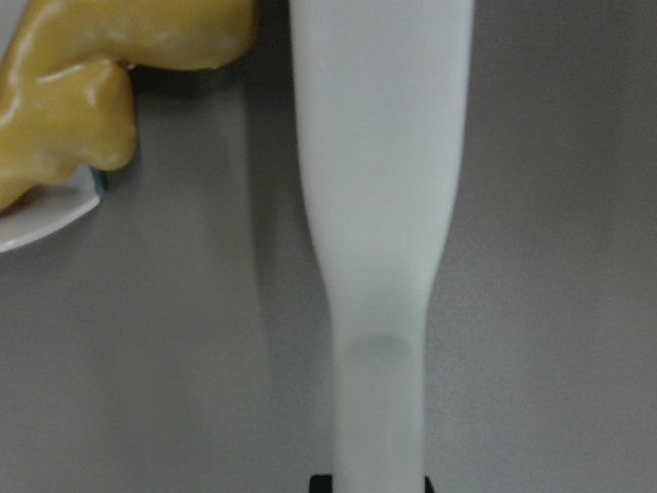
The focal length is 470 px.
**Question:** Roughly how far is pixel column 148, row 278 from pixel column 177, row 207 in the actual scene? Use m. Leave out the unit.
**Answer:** 0.036

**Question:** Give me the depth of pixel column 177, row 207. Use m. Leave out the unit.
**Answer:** 0.192

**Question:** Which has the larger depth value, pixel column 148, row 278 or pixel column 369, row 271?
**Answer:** pixel column 148, row 278

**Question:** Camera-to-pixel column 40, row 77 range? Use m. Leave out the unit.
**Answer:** 0.147

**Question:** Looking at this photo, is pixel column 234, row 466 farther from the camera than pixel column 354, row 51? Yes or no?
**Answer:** yes

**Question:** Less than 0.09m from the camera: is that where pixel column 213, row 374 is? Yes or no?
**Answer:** no

